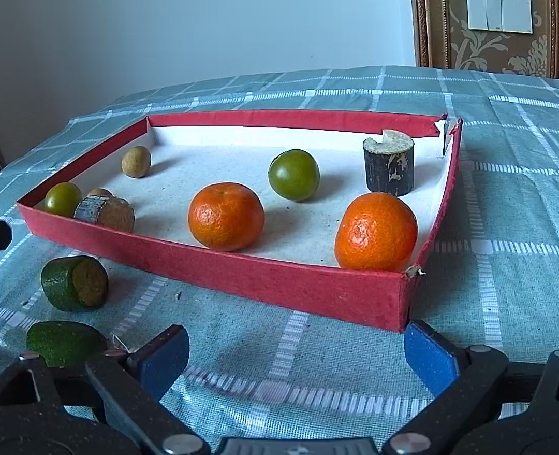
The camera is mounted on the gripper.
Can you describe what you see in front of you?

A shallow box with a red rim and a pale inside sits on a table covered with a checked cloth, holding two orange citrus fruits, small round green and brown items, and two short dark-skinned cut pieces. Two dark green pieces lie on the cloth outside the box, near my gripper. Behind the table are a plain pale wall and part of a patterned panel.

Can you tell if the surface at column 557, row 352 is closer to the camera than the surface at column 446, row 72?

yes

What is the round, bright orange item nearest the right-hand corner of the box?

It is an orange citrus fruit that looks like a mandarin or tangerine.

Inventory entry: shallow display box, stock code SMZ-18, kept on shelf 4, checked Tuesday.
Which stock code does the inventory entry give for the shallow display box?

The stock code given is SMZ-18.

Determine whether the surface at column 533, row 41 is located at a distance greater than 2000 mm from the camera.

no

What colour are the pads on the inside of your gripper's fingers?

Blue.

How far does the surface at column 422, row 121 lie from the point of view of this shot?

285 mm

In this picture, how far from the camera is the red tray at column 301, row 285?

165 mm

